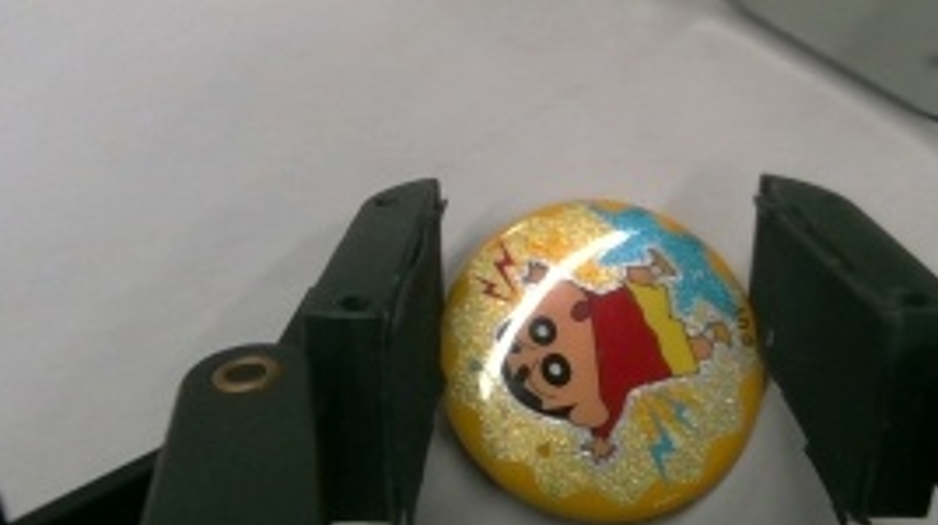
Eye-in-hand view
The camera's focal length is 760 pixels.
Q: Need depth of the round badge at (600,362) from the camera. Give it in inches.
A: about 3.4 in
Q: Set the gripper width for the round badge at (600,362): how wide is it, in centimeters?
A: about 3.7 cm
